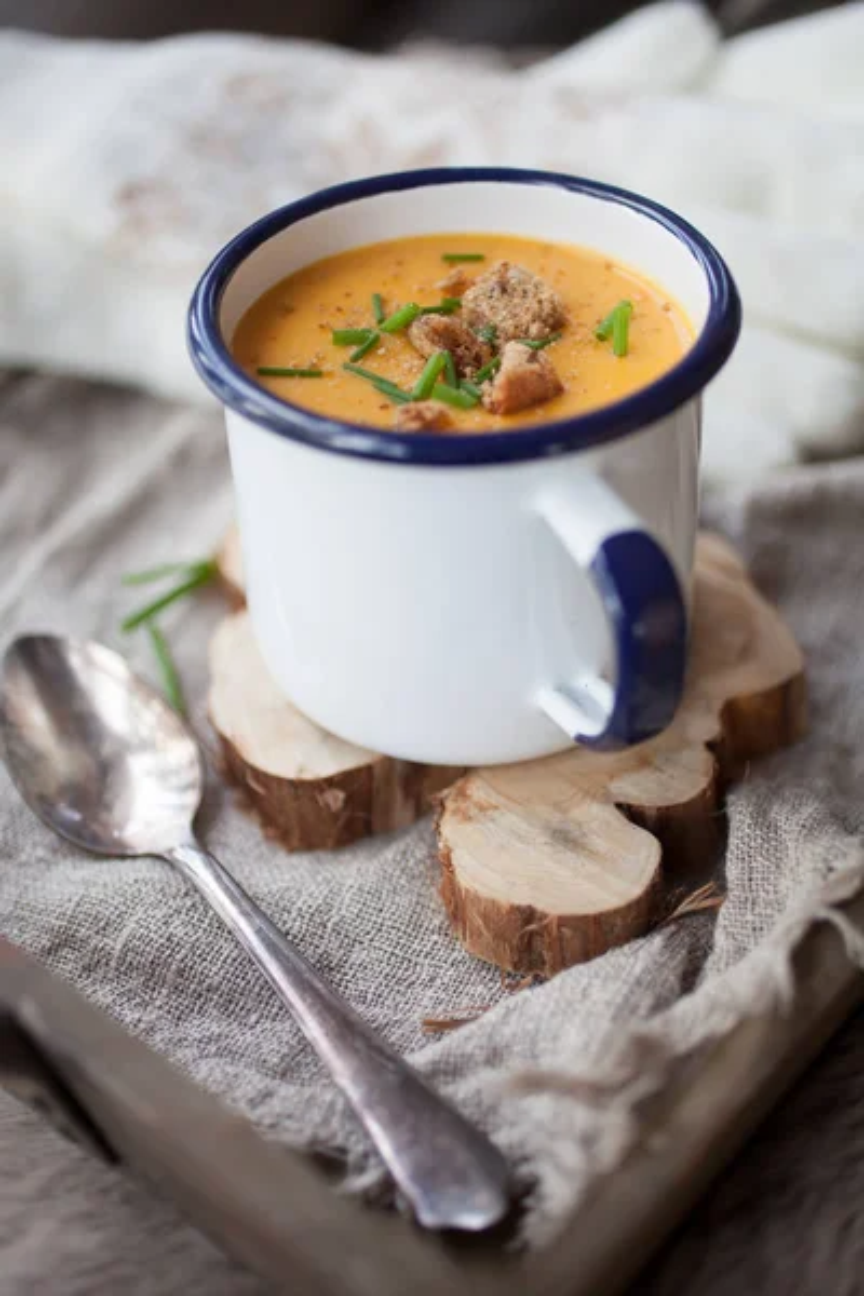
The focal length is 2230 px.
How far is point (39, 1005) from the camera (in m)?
0.319
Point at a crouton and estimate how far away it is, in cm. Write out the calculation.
Location: (513, 303)
Edges: (465, 294), (564, 314)
Apparent size = sqrt((564 - 465)**2 + (314 - 294)**2) = 101 px
Real size ~ 1.7 cm
Distance = focal length * real size / apparent size = 2230 * 1.7 / 101 = 37.5 cm
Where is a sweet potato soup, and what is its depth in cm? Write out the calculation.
Location: (459, 333)
Edges: (234, 338), (687, 329)
Apparent size = sqrt((687 - 234)**2 + (338 - 329)**2) = 453 px
Real size ~ 7.5 cm
Distance = focal length * real size / apparent size = 2230 * 7.5 / 453 = 36.9 cm
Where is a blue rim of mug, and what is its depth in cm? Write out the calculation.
Location: (474, 443)
Edges: (189, 340), (737, 335)
Apparent size = sqrt((737 - 189)**2 + (340 - 335)**2) = 548 px
Real size ~ 8.3 cm
Distance = focal length * real size / apparent size = 2230 * 8.3 / 548 = 33.8 cm
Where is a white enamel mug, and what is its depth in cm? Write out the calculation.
Location: (471, 519)
Edges: (446, 169), (493, 761)
Apparent size = sqrt((493 - 446)**2 + (761 - 169)**2) = 594 px
Real size ~ 9.4 cm
Distance = focal length * real size / apparent size = 2230 * 9.4 / 594 = 35.3 cm
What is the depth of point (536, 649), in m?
0.357
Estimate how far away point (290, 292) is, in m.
0.386
